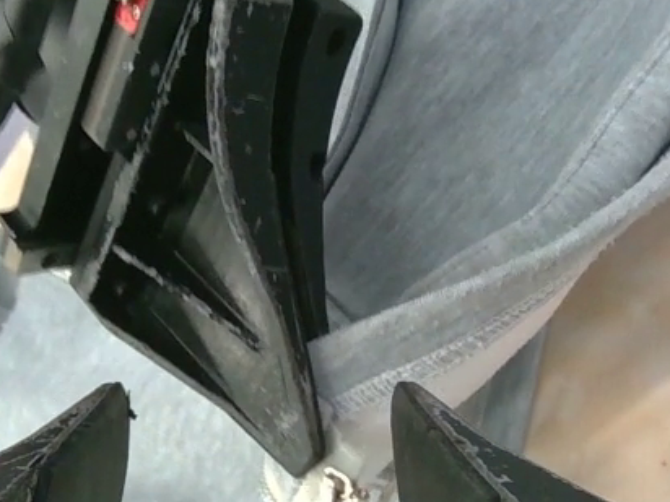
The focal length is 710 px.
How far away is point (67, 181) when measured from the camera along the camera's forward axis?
0.604ft

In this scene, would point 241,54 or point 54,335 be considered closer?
point 241,54

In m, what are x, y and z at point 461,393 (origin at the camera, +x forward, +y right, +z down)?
(0.199, 0.035, 0.040)

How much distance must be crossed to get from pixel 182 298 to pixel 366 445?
0.065 metres

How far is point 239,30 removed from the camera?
15.9 centimetres

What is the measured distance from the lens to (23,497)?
0.082 meters

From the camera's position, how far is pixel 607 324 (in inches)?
9.53

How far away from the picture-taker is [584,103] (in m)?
0.251

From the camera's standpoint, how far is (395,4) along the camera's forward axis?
31.4 centimetres

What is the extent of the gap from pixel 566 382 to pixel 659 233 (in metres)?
0.058

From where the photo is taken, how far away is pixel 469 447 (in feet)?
0.352

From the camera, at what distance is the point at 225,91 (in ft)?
0.532

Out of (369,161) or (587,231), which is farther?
(369,161)

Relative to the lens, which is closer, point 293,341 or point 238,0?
point 238,0

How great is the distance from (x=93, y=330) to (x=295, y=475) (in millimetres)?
257

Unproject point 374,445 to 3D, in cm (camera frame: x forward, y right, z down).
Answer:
(18.7, 1.0, 5.2)

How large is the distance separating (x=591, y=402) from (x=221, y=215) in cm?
14.0
